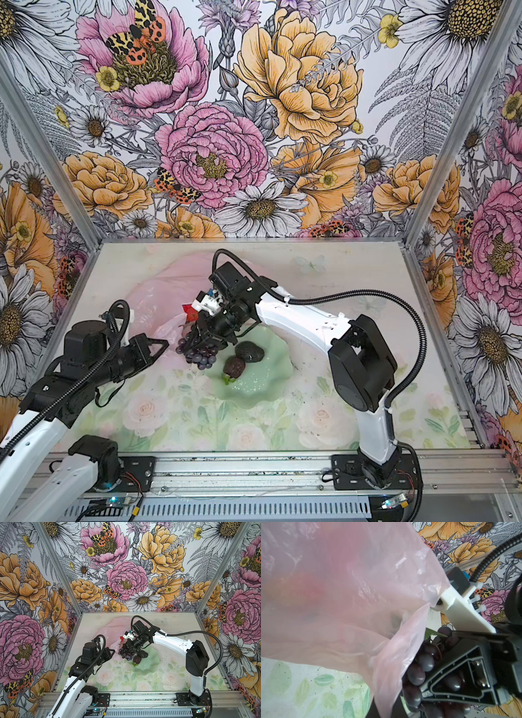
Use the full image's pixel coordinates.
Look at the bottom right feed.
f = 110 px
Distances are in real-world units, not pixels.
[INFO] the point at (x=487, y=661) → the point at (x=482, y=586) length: 81 cm
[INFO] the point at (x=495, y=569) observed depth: 69 cm
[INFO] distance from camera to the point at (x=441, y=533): 57 cm
